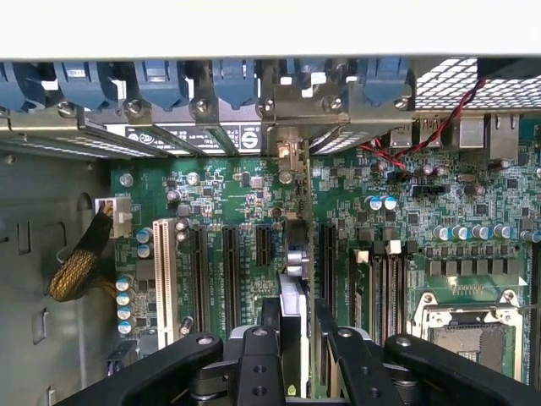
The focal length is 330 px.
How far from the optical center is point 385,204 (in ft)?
0.680

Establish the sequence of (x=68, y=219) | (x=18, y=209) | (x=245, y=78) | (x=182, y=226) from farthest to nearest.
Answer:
(x=182, y=226), (x=68, y=219), (x=18, y=209), (x=245, y=78)

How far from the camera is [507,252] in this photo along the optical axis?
21.9 centimetres

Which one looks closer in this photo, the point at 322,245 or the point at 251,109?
the point at 251,109

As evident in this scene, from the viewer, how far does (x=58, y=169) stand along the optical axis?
6.62 inches

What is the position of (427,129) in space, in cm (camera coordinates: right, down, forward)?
(9.3, -4.6, 19.6)

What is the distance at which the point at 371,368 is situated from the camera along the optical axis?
84 mm

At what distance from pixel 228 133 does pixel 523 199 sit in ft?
0.678

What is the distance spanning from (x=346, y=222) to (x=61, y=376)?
179 millimetres

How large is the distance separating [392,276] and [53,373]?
196 millimetres

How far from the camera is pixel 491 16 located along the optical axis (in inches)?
2.36

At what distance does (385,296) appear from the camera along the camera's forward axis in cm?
21.6

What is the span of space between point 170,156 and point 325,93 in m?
0.131

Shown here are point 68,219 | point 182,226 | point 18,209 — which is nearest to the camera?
point 18,209

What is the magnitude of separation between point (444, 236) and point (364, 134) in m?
0.125

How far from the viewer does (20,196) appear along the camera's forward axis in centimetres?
14.1

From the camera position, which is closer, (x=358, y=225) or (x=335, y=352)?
(x=335, y=352)

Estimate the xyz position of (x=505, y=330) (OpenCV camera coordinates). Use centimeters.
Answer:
(15.7, 8.2, 22.0)

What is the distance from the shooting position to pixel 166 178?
21.0 centimetres

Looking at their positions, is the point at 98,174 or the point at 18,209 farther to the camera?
the point at 98,174

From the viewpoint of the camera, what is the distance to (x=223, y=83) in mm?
89

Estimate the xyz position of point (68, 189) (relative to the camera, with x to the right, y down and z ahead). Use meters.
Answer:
(-0.108, -0.010, 0.177)
